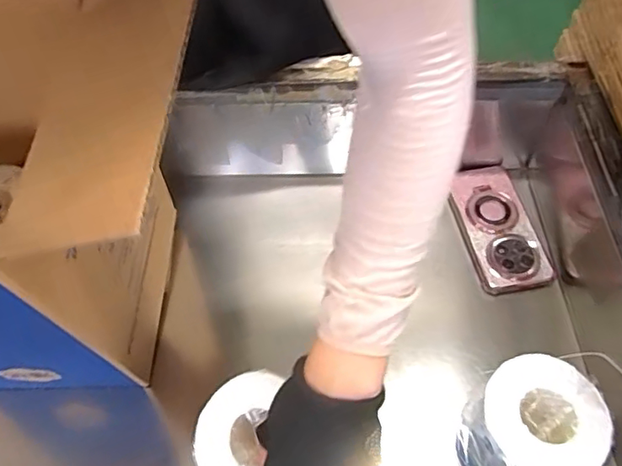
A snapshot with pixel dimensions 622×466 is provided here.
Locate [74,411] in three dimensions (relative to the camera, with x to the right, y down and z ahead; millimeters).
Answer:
(-259, 196, 611)

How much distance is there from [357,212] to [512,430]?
0.234 metres

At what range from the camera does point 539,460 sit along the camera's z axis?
0.430 metres

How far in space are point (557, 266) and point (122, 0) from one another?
52.9cm

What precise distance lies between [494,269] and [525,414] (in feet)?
0.664

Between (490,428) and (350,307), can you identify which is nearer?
(350,307)

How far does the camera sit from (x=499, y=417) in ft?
1.463

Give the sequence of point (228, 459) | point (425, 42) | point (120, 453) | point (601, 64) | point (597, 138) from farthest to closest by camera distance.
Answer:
point (120, 453) → point (601, 64) → point (597, 138) → point (228, 459) → point (425, 42)

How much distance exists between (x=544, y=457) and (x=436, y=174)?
25.8 centimetres

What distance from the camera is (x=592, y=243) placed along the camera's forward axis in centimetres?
56.7

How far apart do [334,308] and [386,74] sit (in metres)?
0.146

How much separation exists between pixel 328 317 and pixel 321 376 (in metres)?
0.045

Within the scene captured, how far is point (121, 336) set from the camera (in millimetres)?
477

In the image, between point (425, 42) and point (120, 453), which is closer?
point (425, 42)

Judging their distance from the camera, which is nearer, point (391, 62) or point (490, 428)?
point (391, 62)

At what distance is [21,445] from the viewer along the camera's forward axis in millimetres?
693

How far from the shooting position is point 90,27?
1.132 feet

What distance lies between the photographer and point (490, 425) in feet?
1.457

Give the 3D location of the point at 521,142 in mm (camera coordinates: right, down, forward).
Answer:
(275, -118, 726)

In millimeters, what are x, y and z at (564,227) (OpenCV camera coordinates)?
(295, -6, 650)

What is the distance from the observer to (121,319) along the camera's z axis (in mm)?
475

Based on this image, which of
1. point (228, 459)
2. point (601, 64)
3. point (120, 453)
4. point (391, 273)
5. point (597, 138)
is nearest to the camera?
point (391, 273)

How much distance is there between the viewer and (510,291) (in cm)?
62.3
